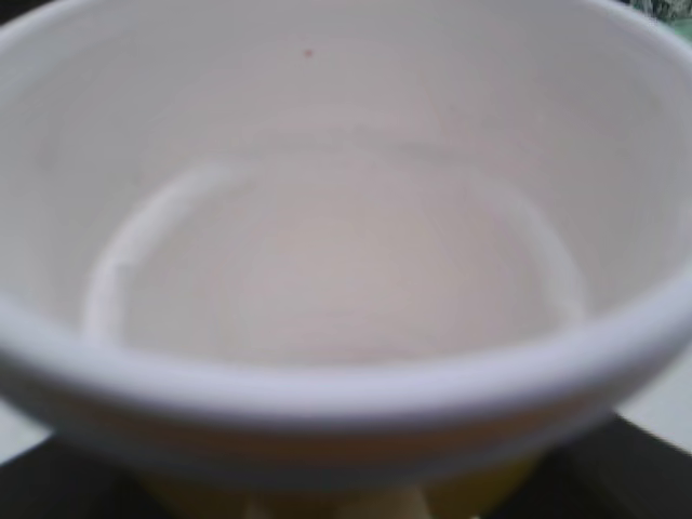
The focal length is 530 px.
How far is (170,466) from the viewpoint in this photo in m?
0.070

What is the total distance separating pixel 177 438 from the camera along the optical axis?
7.3 centimetres

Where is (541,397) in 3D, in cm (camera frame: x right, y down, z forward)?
(3.0, 2.5, 8.3)

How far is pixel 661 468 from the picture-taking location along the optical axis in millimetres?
64

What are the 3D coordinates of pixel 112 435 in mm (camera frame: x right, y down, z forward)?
(-32, 26, 72)

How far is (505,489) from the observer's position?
8.5 cm

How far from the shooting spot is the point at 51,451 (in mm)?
68

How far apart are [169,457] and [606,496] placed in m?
0.052

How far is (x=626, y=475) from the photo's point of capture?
0.062 m

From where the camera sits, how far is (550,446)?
7.1 centimetres

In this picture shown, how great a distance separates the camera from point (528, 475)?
0.076m

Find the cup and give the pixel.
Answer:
[346,271]
